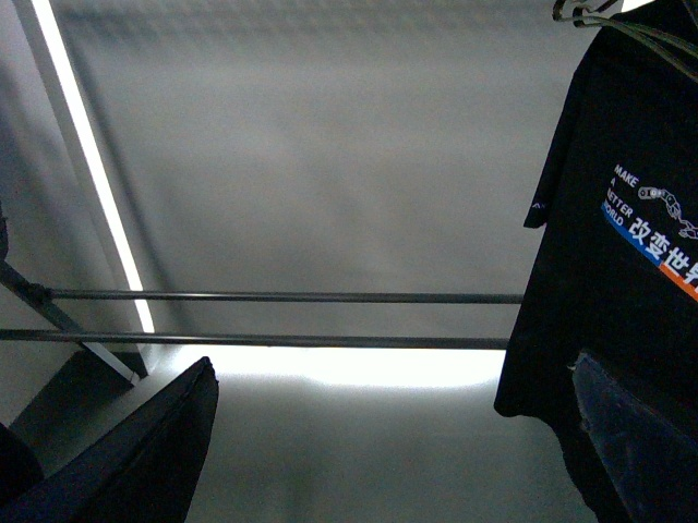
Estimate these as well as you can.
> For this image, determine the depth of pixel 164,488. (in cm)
7.7 cm, roughly.
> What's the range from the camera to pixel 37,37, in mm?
Depth: 1106 mm.
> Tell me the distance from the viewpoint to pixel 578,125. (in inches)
Looks like 24.5 in.
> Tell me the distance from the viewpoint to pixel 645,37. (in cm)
Looks like 43.1 cm.
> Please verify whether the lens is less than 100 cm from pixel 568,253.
Yes.
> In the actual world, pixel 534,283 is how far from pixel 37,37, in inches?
52.5 in or so.
